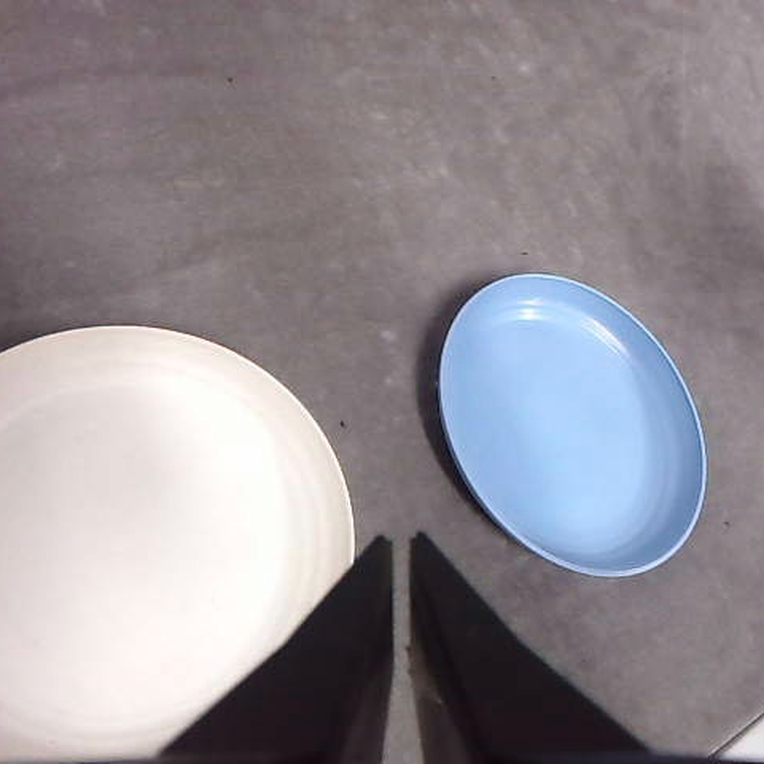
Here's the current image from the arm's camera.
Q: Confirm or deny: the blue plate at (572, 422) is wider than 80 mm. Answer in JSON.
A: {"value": true}
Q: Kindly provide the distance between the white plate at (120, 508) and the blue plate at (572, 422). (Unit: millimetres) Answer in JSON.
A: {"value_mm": 280}
